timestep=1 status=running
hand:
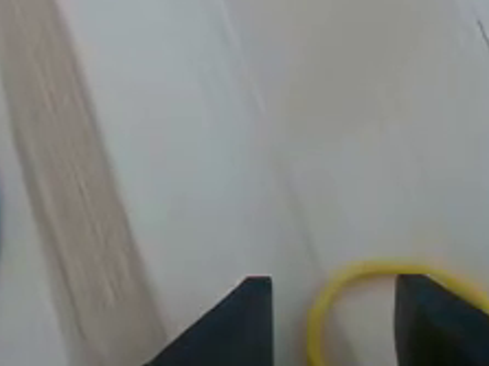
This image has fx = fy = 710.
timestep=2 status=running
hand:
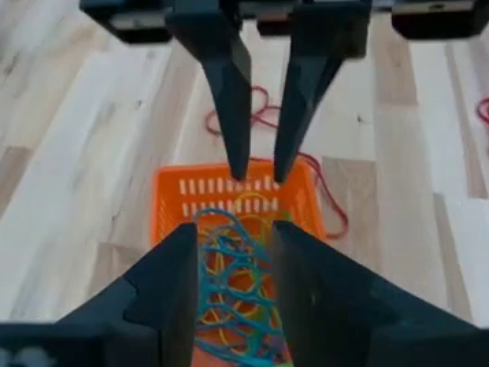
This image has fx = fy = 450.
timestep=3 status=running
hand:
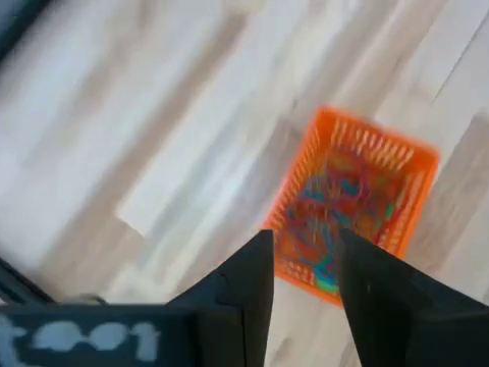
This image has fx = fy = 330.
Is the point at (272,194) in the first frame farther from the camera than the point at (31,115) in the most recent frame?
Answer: nope
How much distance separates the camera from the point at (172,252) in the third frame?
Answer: ~13.3 in
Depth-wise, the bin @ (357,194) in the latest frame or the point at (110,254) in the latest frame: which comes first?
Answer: the bin @ (357,194) in the latest frame
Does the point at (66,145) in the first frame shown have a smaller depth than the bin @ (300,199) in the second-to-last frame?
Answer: yep
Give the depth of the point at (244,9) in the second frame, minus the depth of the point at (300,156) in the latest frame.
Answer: -3.0 in
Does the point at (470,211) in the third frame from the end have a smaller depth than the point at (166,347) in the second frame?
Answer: nope
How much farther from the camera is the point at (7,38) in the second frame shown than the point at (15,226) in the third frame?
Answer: 4.8 in
